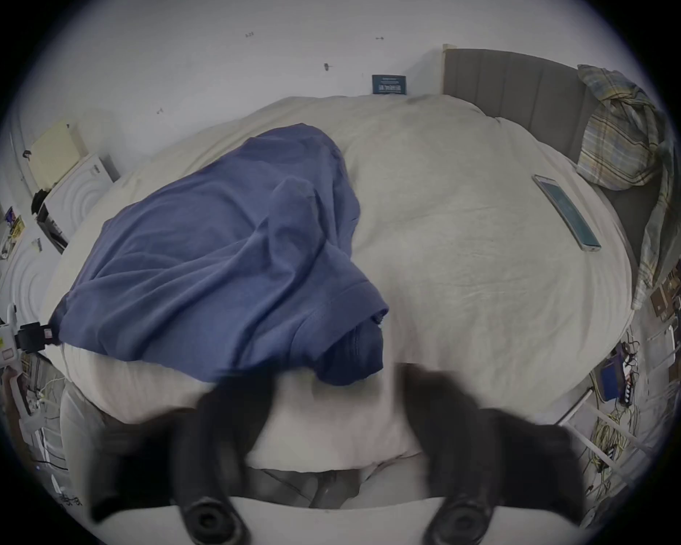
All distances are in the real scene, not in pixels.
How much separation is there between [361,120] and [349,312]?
44.3 centimetres

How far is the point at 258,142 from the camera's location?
0.918ft

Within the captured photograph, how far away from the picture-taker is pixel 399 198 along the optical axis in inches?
8.22

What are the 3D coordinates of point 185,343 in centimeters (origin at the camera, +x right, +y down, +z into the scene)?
(-11.2, 5.2, 11.7)

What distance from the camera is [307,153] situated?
0.263 metres

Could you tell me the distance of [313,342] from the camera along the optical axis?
10.5 centimetres

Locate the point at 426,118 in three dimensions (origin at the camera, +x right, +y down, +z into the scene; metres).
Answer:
(0.205, -0.365, 0.377)

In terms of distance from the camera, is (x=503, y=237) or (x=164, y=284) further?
(x=503, y=237)

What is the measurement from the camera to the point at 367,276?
157 millimetres

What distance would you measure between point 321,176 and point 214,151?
382 millimetres

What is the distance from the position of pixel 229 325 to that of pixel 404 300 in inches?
4.83

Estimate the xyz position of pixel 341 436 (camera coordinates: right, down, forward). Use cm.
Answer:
(0.1, 10.0, 10.0)

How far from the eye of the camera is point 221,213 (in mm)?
211

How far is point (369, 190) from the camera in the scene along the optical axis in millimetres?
222

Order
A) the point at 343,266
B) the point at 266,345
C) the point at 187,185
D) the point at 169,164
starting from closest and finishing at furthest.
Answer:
the point at 266,345 → the point at 343,266 → the point at 187,185 → the point at 169,164

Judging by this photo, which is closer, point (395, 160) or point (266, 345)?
point (266, 345)

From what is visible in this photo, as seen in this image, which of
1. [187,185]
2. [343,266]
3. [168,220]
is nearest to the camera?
[343,266]

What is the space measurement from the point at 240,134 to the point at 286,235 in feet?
1.769

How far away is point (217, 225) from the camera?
19.9 centimetres

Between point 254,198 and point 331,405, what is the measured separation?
22.2 centimetres

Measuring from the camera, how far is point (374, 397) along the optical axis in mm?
112

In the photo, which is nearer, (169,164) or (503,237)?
(503,237)

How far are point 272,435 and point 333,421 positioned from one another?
4.2 cm
